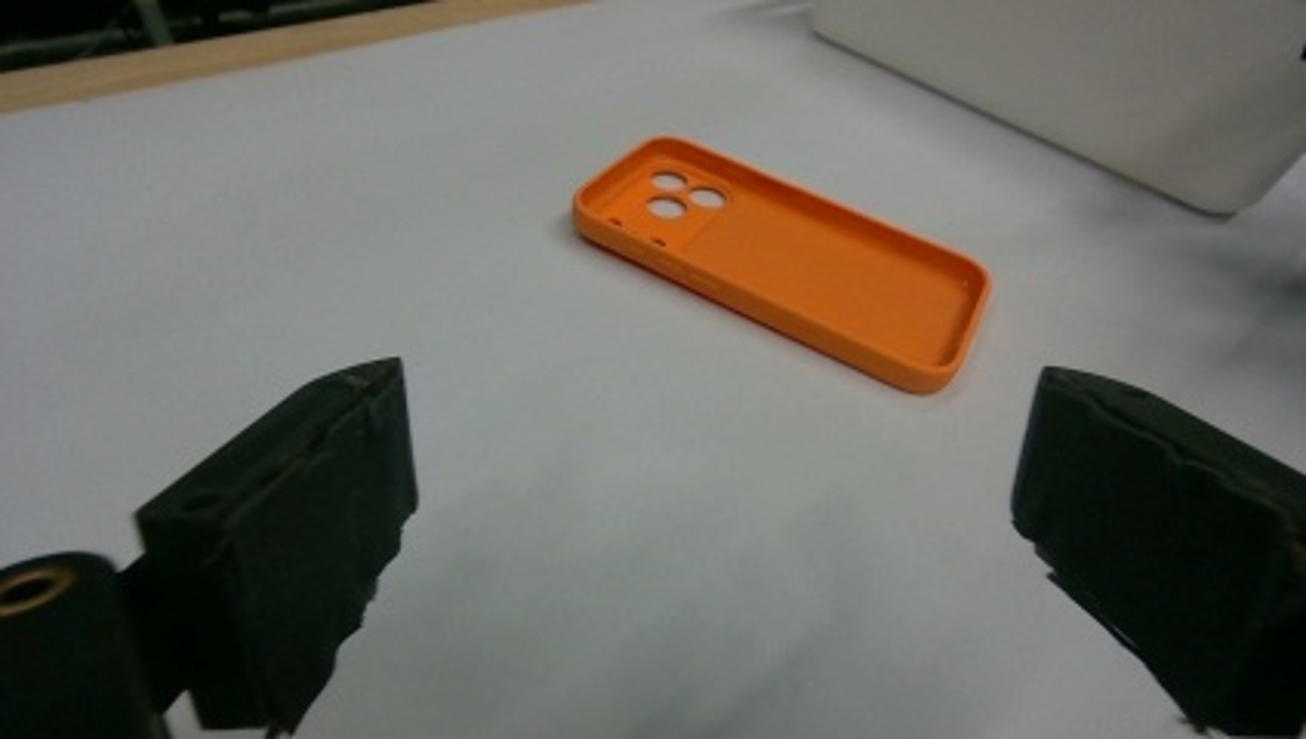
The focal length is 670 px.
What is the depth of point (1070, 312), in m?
0.258
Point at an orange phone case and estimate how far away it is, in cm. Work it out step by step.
Pixel: (863, 290)
Opposite edges: (601, 175), (967, 338)
Size in the image = sqrt((967 - 601)^2 + (338 - 175)^2) = 401 px
Actual size ≈ 15.5 cm
Distance from the camera = focal length * actual size / size in the image = 670 * 15.5 / 401 = 25.9 cm
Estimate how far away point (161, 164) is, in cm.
27.3
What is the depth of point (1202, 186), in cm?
31.0
